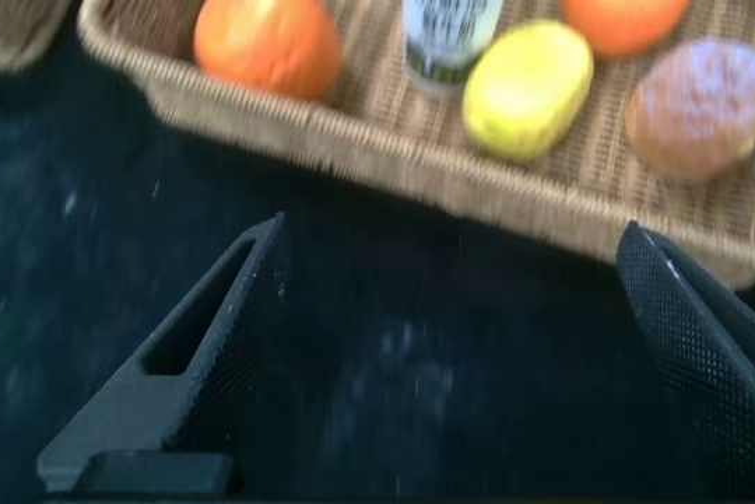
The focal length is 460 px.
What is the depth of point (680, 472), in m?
0.253
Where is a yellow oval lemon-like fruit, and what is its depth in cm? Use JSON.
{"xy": [530, 77], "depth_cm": 23.6}
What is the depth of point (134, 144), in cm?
28.9
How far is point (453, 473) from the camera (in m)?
0.251
